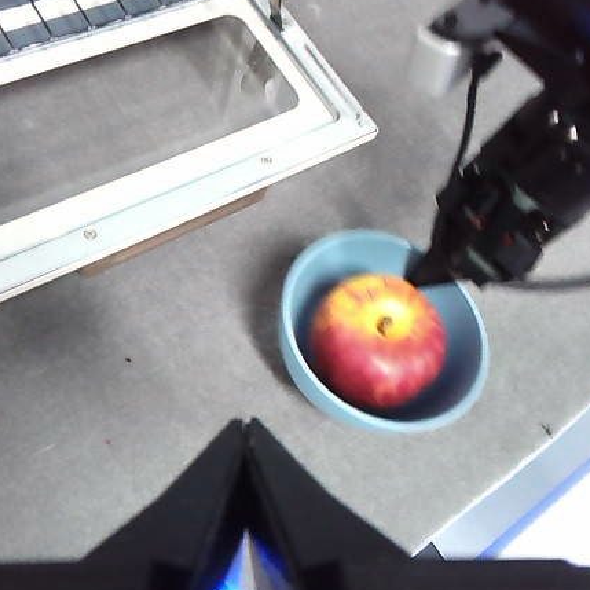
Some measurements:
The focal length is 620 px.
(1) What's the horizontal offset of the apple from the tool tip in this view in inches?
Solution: My estimate is 2.8 inches to the right.
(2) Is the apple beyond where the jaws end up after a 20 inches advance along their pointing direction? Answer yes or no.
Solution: no
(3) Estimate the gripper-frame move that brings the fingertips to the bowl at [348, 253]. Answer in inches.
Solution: Move 2.4 inches to the right, 1.0 inches down and 10.0 inches forward.
